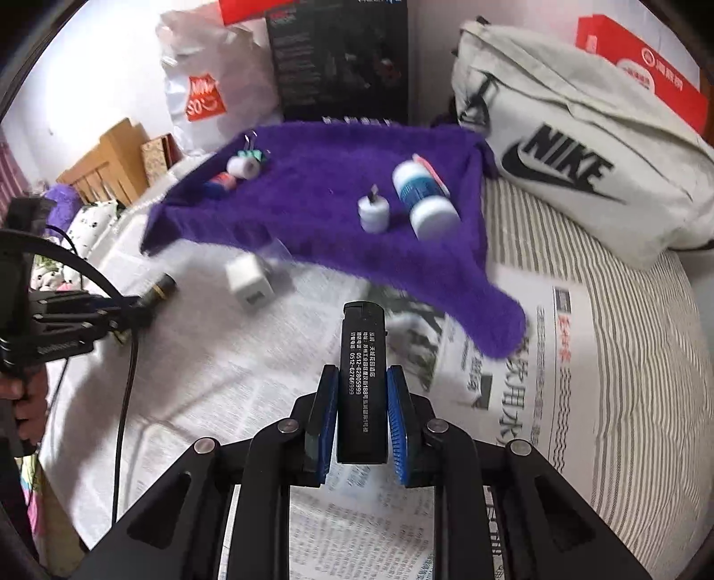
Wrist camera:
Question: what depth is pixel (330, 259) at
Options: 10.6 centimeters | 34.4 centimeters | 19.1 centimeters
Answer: 19.1 centimeters

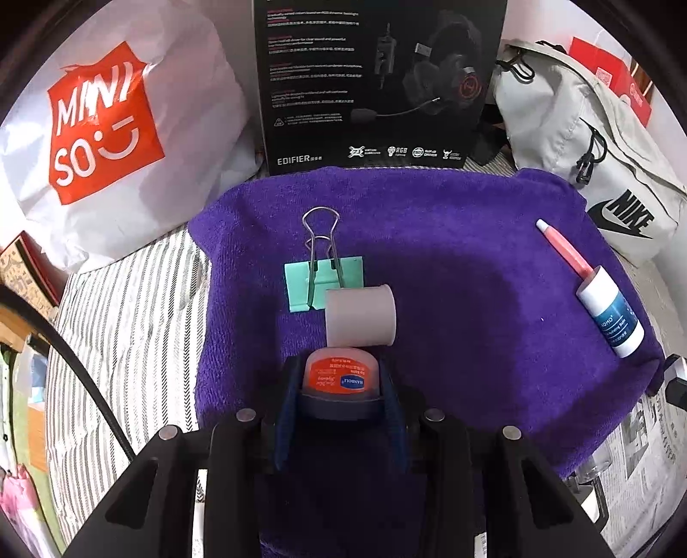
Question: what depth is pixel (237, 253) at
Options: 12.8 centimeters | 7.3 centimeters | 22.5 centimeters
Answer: 12.8 centimeters

